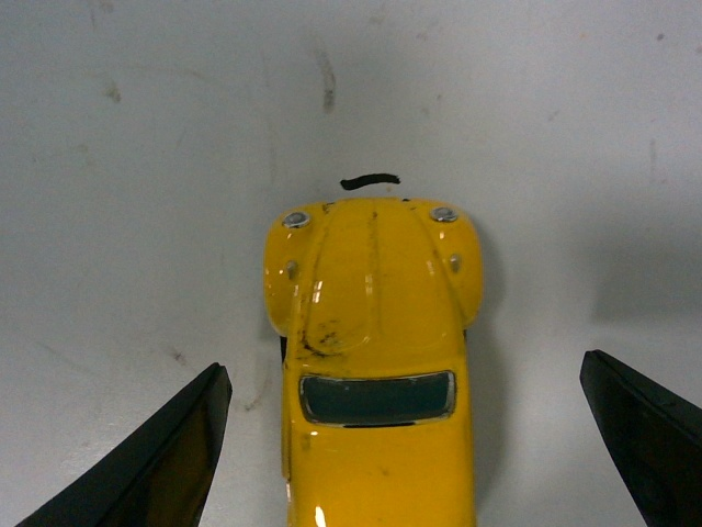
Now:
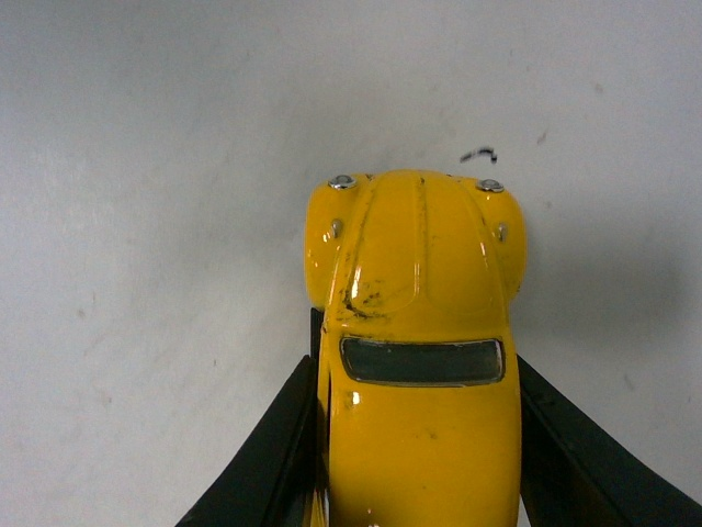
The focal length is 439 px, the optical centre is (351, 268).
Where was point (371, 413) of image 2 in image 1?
moved
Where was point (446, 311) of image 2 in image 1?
moved
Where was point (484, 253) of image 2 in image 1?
moved
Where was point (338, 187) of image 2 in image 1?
moved
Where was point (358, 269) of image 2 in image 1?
moved
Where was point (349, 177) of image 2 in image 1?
moved
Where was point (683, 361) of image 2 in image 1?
out of view
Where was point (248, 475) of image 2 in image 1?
on the gripper
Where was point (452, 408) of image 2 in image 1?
moved
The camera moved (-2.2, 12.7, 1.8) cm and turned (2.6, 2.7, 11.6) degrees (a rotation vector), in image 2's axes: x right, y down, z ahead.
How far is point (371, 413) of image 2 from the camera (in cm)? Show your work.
Match in image 1: it moved, so can't triangulate
Depth ≈ 7.3 cm
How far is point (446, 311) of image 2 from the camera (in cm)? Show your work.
Match in image 1: it moved, so can't triangulate
Depth ≈ 7.9 cm
